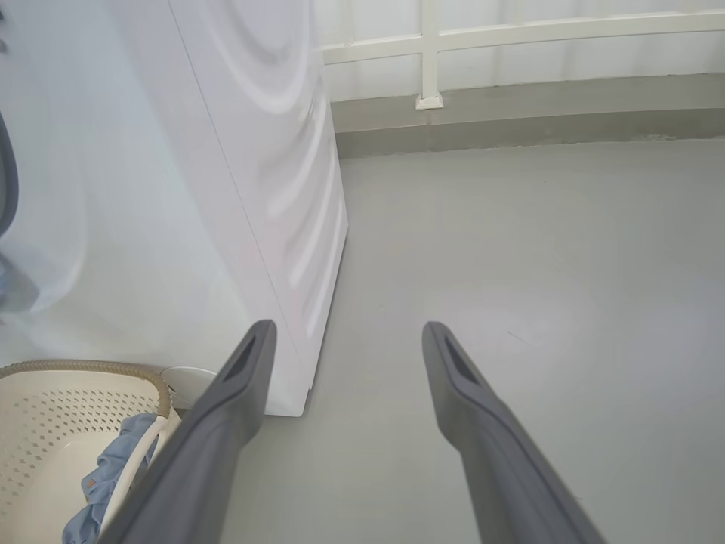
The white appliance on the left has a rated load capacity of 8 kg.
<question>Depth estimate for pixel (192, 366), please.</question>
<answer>0.387 m</answer>
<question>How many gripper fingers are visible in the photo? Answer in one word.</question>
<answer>Two</answer>
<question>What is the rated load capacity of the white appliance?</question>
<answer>8 kg</answer>
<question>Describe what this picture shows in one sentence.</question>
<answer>A gripper's two grey fingers point over a smooth grey floor, with a white washing machine and a cream basket holding blue cloth on the left, and a white railing at the back.</answer>
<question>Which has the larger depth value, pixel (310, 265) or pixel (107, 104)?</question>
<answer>pixel (310, 265)</answer>
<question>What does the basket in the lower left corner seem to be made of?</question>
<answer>It seems to be made of plastic.</answer>
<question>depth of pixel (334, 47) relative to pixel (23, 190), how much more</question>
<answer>0.733 m</answer>
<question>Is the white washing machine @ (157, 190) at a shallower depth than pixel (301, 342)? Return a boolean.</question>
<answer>true</answer>
